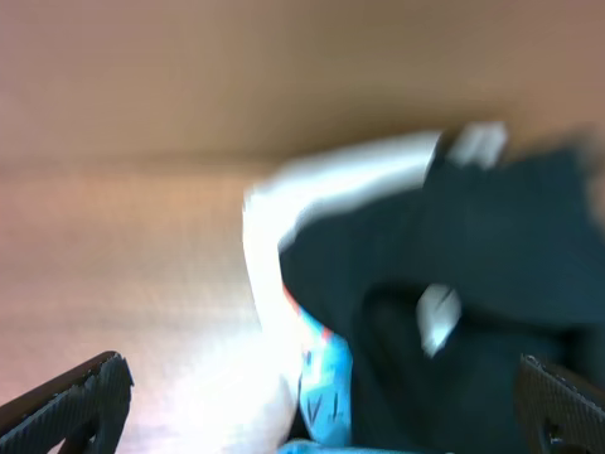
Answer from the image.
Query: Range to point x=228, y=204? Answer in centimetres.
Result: 43.3 centimetres
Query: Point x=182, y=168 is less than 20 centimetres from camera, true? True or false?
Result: False
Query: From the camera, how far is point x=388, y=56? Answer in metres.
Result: 0.297 metres
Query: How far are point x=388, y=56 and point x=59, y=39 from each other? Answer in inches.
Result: 8.8 inches
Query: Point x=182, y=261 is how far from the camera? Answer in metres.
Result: 0.412 metres
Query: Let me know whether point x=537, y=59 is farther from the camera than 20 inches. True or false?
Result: False
